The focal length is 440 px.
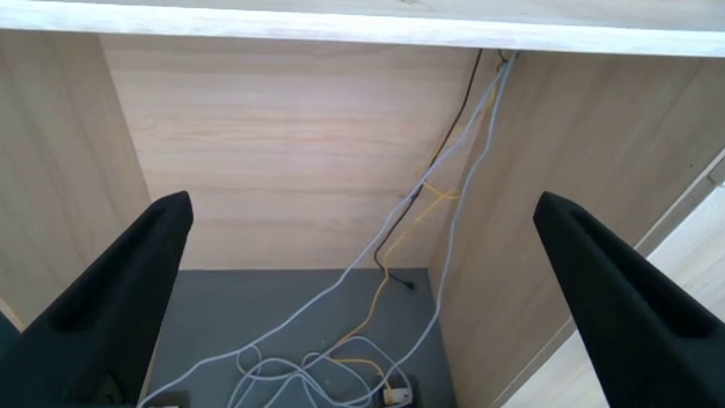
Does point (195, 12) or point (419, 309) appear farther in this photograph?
point (419, 309)

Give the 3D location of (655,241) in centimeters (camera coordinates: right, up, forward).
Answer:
(35.5, -4.7, 57.8)

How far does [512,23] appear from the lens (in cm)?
28.8

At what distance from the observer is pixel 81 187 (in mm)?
732

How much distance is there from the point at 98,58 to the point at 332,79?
1.428 feet

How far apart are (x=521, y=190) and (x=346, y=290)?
629 millimetres

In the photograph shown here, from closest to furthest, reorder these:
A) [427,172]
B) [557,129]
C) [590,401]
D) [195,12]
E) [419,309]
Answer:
[195,12], [557,129], [590,401], [427,172], [419,309]

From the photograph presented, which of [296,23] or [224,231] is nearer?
[296,23]

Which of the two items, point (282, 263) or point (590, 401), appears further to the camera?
point (282, 263)

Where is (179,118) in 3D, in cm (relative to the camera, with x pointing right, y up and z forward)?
(-38.7, 17.9, 95.3)

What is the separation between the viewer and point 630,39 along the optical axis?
1.001ft

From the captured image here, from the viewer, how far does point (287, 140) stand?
1.024 meters

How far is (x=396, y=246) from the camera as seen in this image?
1319 mm

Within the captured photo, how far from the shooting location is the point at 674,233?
561mm

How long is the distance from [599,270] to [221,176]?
1.052 m

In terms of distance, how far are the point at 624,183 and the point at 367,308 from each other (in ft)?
2.663

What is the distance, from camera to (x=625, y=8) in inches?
13.04

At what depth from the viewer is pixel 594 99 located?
0.689 metres

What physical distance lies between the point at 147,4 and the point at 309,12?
9.1 cm

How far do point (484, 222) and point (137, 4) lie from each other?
874 mm

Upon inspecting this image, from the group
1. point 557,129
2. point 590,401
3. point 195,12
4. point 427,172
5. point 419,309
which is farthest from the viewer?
point 419,309

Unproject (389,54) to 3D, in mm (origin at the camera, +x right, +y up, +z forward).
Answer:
(51, 288, 906)

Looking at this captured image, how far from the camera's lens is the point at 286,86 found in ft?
3.044
